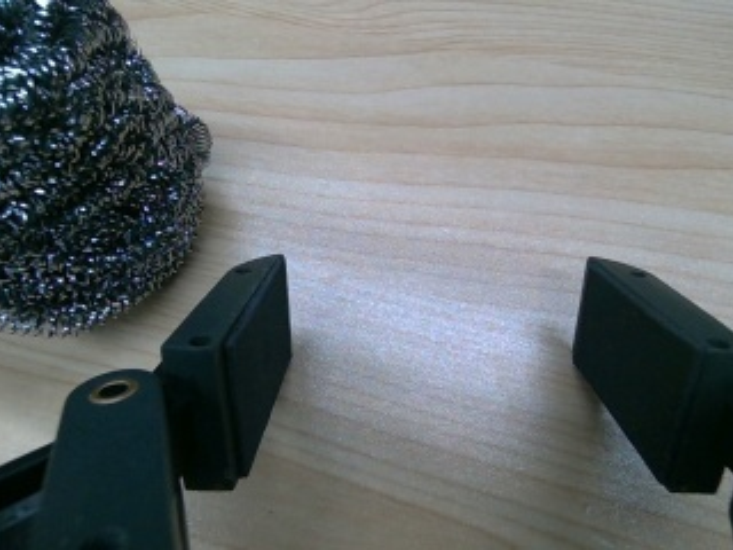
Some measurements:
(1) Locate a scourer with one point. It may not be in the frame, in which case answer can't see it.
Solution: <33, 173>
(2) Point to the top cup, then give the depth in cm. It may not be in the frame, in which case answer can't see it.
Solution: can't see it
